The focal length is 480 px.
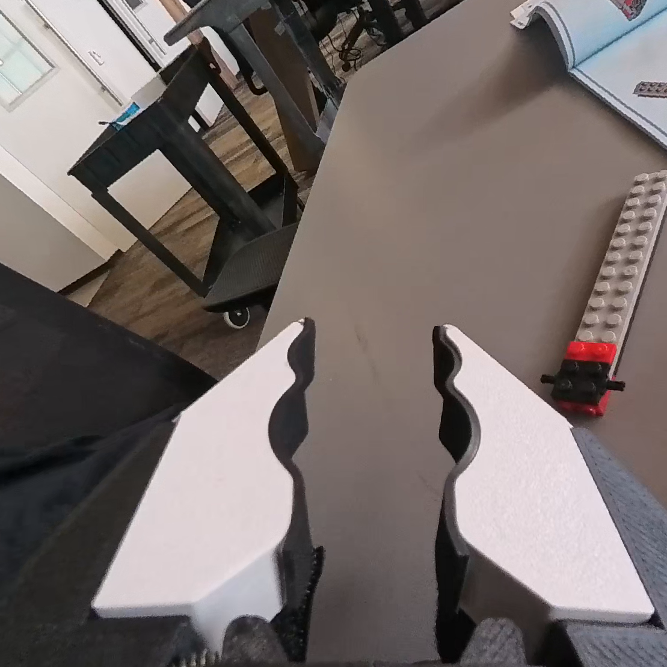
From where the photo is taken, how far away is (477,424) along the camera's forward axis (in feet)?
0.299

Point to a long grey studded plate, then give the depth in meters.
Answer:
(625, 258), 0.188 meters

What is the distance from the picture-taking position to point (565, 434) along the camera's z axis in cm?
8.8

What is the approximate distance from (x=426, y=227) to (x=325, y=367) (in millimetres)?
109

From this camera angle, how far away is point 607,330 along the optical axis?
0.171 m

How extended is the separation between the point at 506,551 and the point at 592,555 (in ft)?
0.041

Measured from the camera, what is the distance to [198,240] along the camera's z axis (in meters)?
3.286

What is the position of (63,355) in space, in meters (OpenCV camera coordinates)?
(-0.343, 0.034, 0.659)

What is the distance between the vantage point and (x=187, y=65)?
1997 millimetres

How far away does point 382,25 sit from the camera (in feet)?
7.814

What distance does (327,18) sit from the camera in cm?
272.3

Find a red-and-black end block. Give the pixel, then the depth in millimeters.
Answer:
(586,374), 162 millimeters

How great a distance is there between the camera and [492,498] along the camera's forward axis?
0.075m

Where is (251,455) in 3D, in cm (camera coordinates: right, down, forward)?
(-1.4, 2.2, 8.6)
